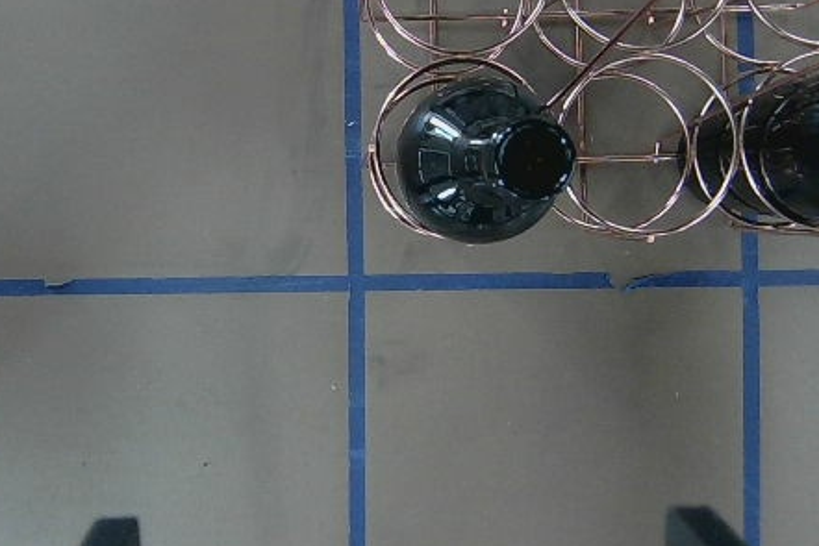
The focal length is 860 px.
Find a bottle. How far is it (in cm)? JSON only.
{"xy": [484, 158], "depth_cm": 27.9}
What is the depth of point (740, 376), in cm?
51.7
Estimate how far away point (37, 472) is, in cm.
52.5
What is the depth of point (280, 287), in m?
0.522
